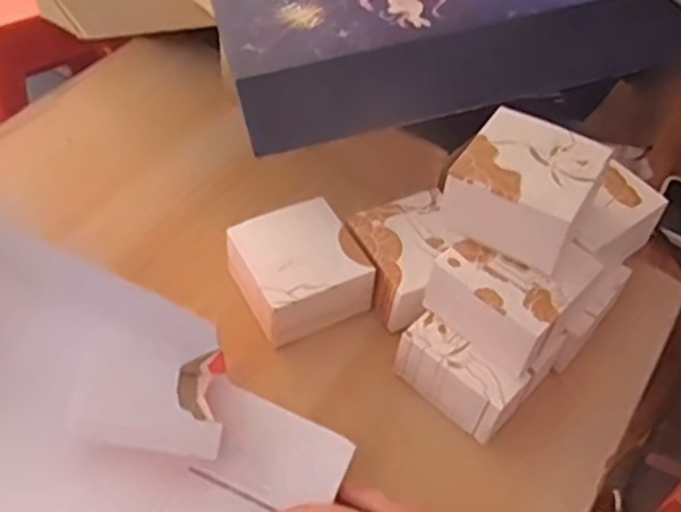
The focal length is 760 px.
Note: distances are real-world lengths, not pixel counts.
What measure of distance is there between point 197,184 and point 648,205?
38.9 centimetres

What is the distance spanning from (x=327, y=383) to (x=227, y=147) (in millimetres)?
273

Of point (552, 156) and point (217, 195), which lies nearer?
point (552, 156)

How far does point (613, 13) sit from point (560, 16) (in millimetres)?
42

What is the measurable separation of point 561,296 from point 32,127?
1.653 feet

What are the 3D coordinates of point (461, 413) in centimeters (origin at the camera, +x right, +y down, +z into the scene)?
(8.5, 11.1, 53.3)

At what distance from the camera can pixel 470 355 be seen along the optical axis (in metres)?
0.53

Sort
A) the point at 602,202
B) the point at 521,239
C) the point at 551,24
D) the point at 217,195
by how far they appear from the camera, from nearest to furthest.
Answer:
the point at 521,239 < the point at 602,202 < the point at 551,24 < the point at 217,195

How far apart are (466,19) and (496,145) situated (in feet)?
0.52

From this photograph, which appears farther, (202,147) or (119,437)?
(202,147)

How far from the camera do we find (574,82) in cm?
64.8

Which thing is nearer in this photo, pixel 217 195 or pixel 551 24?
pixel 551 24

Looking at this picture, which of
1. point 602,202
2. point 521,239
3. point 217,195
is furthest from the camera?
point 217,195

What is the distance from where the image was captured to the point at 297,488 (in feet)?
1.65

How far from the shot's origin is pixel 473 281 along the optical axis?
50.1 cm

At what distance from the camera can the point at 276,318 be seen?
1.916 ft

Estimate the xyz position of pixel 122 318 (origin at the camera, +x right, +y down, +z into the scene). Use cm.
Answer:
(-15.0, 4.3, 51.8)

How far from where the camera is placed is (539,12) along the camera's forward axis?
2.005 ft

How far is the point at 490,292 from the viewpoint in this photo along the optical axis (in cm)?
49.5

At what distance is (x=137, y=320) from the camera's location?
0.52 meters

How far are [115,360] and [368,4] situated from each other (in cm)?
36.0

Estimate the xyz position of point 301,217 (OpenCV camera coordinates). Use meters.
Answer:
(-0.030, -0.030, 0.583)

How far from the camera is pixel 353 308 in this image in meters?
0.61
